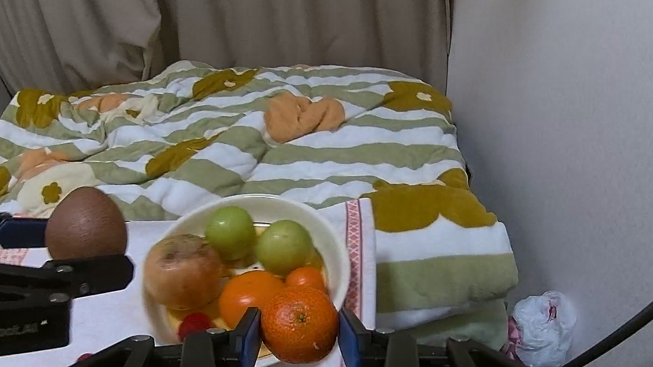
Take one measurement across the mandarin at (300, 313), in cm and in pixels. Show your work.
Actual span ≈ 3.0 cm
Opposite edges: (300, 287), (300, 363)
Span in the image = 363 - 287 = 76 px
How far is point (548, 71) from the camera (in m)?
0.507
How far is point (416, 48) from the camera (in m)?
1.189
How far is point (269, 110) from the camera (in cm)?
84.9
